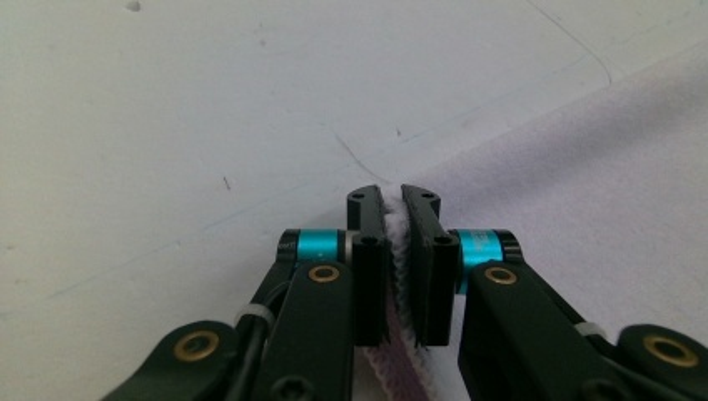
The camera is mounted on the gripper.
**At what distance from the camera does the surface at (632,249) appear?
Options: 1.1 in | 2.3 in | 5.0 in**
5.0 in

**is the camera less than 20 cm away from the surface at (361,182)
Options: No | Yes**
Yes

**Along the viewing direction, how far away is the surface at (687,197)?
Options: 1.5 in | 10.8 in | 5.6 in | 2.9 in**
5.6 in

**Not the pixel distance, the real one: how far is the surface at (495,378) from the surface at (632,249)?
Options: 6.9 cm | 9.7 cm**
9.7 cm

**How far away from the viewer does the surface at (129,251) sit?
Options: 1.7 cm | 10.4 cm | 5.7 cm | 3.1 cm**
10.4 cm

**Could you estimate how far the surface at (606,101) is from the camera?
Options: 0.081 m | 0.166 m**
0.166 m

